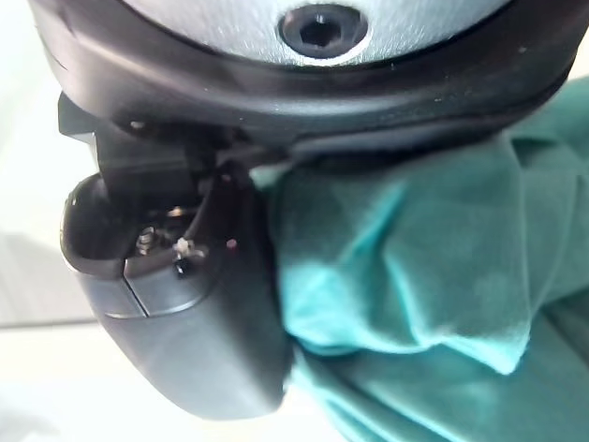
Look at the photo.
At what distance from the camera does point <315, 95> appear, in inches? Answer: 2in.
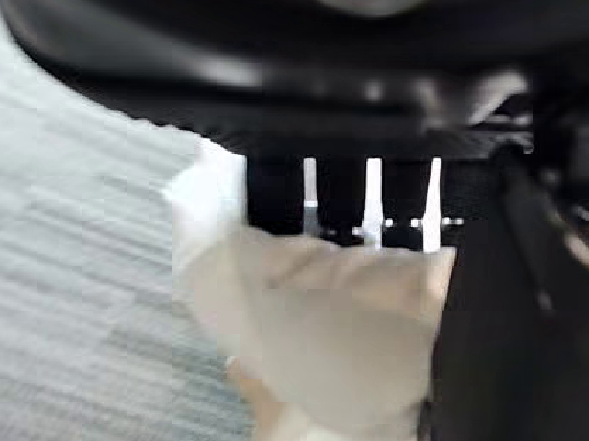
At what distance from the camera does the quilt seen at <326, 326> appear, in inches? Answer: 4in.
